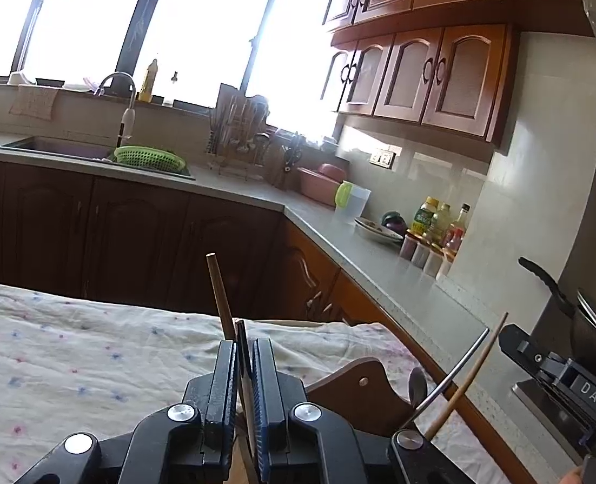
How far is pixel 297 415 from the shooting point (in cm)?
7.6

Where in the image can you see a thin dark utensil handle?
(242, 337)

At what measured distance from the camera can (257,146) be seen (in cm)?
150.3

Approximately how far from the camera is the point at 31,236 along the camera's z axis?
91.8cm

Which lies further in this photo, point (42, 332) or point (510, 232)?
point (510, 232)

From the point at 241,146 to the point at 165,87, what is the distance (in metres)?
0.528

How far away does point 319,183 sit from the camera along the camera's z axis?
5.225 ft

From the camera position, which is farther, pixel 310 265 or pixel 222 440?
pixel 310 265

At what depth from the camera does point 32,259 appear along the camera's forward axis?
94.2cm

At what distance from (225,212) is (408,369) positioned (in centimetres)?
86.7

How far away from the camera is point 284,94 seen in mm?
1837

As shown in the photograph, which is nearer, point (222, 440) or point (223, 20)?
point (222, 440)

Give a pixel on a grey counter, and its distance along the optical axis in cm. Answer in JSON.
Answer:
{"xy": [365, 261], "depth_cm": 91.2}

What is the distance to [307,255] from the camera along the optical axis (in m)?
1.065

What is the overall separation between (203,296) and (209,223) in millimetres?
307

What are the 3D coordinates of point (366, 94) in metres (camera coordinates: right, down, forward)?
(0.325, -0.648, 1.365)

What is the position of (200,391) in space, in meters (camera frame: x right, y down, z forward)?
(-0.027, 0.043, 0.086)

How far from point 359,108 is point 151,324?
1.300m

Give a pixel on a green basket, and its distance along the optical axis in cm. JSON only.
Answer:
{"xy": [149, 158], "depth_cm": 111.3}

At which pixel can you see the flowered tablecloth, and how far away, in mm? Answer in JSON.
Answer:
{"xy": [13, 385], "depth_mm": 219}

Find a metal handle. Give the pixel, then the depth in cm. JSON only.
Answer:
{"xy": [452, 371], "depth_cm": 21.5}

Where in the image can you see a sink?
(57, 147)

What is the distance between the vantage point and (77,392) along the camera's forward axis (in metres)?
0.257
